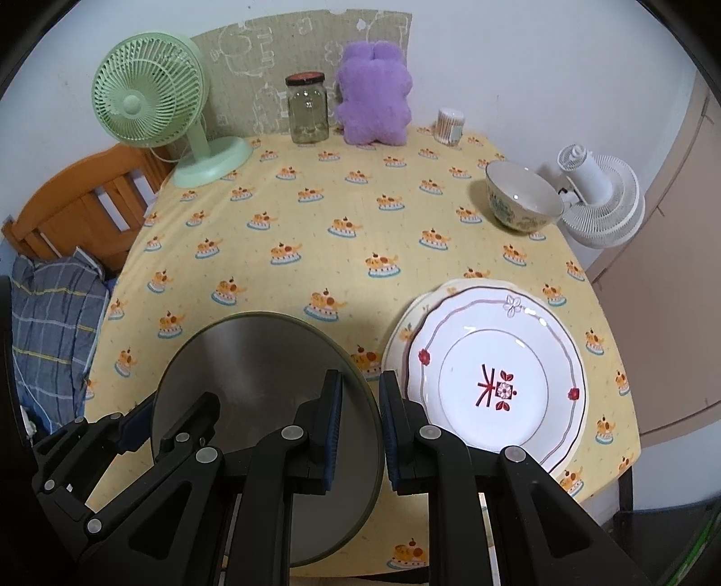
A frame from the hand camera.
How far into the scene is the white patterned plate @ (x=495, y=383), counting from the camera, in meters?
0.221 m or so.
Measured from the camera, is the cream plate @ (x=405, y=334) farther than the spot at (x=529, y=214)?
nope
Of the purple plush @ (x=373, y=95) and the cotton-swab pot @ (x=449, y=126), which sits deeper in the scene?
The more distant is the cotton-swab pot.
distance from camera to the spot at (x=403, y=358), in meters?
About 0.215 m from the camera.
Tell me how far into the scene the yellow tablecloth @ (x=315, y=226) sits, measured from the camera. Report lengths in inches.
Close to 13.7 in.
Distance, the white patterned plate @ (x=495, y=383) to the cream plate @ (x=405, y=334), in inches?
My estimate is 3.8 in.
